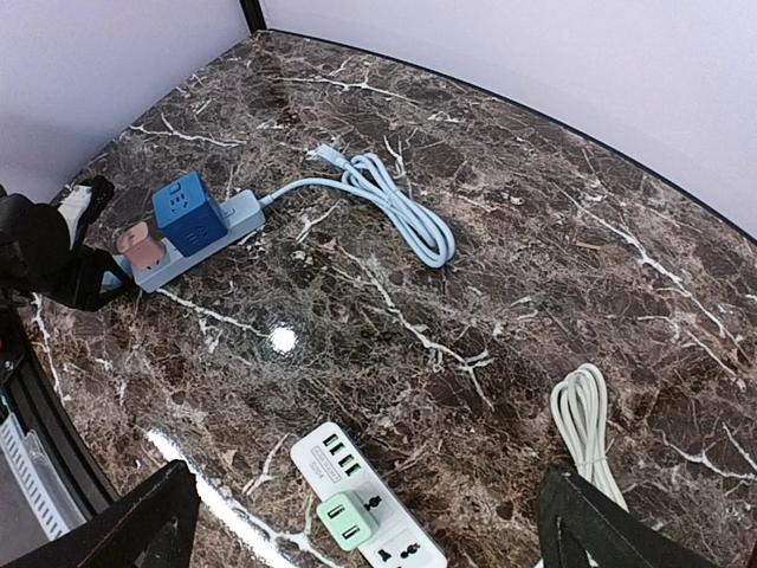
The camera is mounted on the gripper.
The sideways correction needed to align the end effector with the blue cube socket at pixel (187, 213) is 18 centimeters to the left.
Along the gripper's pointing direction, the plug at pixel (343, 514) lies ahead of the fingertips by 9 centimeters.
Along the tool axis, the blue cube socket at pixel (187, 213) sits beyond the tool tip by 31 centimeters.
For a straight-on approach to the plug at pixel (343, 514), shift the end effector 2 centimeters to the left and 16 centimeters down.
